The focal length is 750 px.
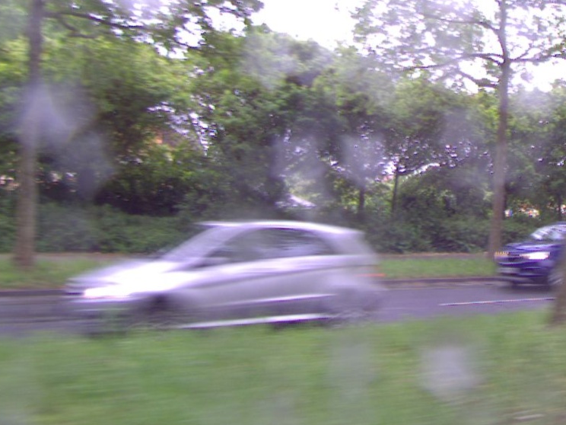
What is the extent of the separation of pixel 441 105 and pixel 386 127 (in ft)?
10.7

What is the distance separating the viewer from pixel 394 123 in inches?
1060

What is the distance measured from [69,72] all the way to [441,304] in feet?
42.5

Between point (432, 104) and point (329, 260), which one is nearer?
point (329, 260)

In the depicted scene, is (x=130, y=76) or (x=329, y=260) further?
(x=130, y=76)

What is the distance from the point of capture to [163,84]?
24.2m

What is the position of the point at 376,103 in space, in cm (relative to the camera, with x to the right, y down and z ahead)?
(328, -364, 2583)

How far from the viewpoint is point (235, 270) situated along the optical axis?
10.7 metres

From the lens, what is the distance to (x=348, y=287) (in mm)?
11192

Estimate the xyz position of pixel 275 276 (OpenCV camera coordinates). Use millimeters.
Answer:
(-70, 867, 10775)

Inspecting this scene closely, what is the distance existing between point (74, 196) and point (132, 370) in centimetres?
2535

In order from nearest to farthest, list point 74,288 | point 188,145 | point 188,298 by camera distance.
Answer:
point 188,298, point 74,288, point 188,145

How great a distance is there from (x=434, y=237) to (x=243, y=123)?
8.76 meters

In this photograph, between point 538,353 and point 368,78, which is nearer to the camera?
point 538,353

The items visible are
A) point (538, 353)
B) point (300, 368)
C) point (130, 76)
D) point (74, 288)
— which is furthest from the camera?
point (130, 76)

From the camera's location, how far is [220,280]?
10647mm

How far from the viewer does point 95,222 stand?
87.0ft

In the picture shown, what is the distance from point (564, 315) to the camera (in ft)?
20.7

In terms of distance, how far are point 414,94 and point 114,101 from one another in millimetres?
9907

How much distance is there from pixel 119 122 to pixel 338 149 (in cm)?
728

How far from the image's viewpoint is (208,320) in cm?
1038

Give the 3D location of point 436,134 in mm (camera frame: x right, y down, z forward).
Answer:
(6284, -3072, 30119)

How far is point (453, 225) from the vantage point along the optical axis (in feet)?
91.3
